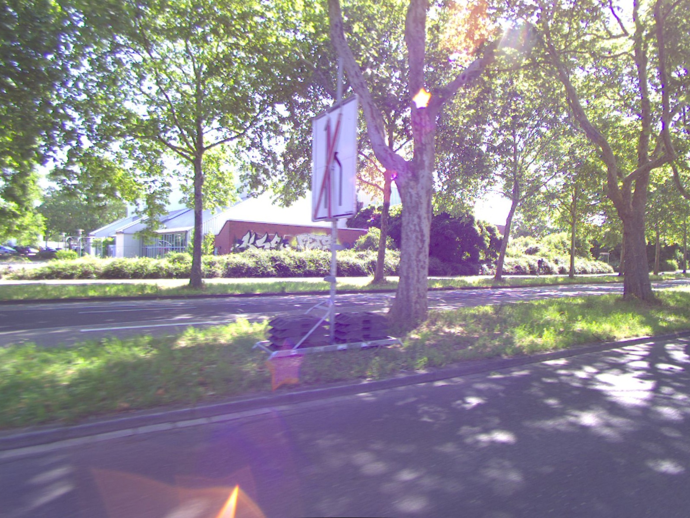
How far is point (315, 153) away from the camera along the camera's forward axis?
6.57m

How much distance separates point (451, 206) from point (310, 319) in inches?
1077

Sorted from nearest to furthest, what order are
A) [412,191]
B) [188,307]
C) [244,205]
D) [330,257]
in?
1. [412,191]
2. [188,307]
3. [330,257]
4. [244,205]

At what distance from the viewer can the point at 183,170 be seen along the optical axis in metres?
22.6

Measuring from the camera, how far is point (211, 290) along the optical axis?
17067 millimetres

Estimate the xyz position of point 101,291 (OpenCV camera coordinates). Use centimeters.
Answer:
(-859, 110, 1507)

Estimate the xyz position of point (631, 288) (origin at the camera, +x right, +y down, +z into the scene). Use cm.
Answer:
(929, 92, 1370)

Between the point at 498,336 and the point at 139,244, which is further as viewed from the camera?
the point at 139,244

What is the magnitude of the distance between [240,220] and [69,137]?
15825 mm

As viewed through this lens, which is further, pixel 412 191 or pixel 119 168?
pixel 119 168

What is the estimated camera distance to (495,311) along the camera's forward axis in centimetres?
979

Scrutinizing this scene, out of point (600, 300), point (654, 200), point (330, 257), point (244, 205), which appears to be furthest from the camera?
point (654, 200)

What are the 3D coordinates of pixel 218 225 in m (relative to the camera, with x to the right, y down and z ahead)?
(-10.99, -2.81, 36.94)

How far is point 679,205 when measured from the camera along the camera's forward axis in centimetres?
3914

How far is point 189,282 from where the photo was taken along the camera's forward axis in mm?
18269

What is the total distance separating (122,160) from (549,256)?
1772 inches

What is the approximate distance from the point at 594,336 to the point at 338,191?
5.37 meters

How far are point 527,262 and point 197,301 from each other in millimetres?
39048

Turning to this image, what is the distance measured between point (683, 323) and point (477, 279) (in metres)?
17.3

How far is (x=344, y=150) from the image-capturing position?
5912mm

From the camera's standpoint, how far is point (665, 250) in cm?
7552

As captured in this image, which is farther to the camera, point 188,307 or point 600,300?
point 600,300

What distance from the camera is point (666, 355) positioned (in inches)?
256
